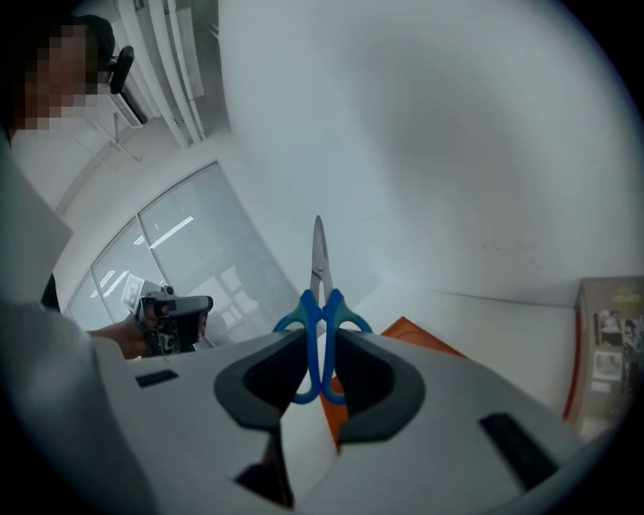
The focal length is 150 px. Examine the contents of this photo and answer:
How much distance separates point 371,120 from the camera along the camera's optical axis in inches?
10.22

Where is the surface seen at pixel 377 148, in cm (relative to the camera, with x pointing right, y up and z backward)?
(12.9, 25.3, -29.9)

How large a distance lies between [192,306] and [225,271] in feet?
4.183

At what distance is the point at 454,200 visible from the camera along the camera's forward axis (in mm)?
231

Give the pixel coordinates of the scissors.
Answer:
(319, 291)

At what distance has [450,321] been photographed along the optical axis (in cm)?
29.1

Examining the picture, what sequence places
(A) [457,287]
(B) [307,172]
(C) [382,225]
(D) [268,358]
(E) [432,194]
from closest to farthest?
1. (D) [268,358]
2. (E) [432,194]
3. (A) [457,287]
4. (C) [382,225]
5. (B) [307,172]

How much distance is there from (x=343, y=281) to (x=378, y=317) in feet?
1.741

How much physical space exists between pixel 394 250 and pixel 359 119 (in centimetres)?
39.0

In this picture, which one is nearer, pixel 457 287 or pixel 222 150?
pixel 457 287

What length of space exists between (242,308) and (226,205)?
0.998 meters

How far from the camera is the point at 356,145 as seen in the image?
1.111ft

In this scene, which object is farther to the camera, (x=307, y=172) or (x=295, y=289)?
(x=295, y=289)

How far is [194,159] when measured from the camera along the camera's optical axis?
1139 millimetres

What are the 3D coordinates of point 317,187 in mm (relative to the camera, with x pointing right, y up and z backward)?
(-22, 295, -614)

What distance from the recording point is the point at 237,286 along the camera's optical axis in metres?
1.306

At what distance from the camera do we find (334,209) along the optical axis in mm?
615

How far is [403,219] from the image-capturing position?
0.372 m
